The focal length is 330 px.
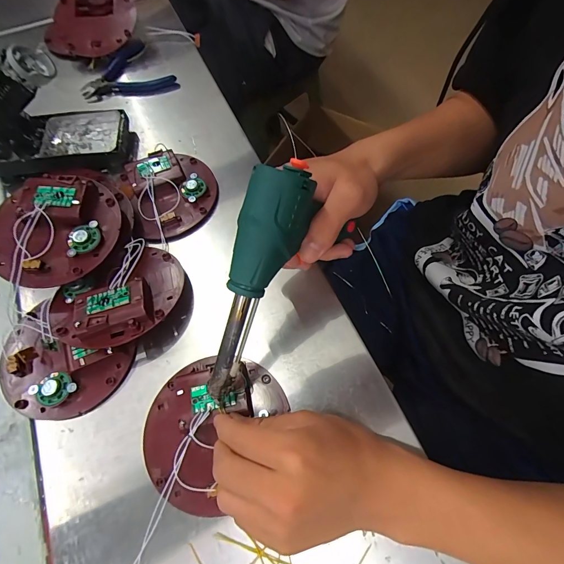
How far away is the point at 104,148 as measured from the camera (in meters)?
0.43

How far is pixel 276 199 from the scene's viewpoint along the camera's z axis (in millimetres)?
203

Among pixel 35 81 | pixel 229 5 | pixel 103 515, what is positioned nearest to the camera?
pixel 103 515

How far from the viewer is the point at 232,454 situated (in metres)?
0.22

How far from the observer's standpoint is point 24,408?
0.989 feet

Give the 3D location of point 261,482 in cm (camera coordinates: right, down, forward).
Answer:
(-1.2, 12.3, 20.2)

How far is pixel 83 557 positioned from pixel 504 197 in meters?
0.43

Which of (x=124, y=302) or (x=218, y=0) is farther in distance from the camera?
(x=218, y=0)

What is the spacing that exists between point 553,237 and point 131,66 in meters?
0.60

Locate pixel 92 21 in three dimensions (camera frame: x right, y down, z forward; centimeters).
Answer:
(-29.8, -41.1, 53.6)

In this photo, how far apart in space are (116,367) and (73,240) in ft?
0.41

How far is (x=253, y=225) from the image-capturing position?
206mm

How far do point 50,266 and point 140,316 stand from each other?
0.11 m

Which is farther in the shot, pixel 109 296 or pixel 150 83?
pixel 150 83

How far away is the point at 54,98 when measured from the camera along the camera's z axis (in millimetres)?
505

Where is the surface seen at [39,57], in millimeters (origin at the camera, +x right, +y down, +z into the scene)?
(-250, -232, 354)

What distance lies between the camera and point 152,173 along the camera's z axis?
0.39m

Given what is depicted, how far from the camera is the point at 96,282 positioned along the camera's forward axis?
33.7 cm

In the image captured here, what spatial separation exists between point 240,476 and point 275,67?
0.88 m

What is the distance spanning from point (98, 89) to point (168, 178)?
232 mm

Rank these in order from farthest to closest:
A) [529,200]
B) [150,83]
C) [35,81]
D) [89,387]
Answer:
1. [150,83]
2. [35,81]
3. [89,387]
4. [529,200]

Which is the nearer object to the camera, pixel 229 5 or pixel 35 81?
pixel 35 81

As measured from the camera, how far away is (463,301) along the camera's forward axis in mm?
300
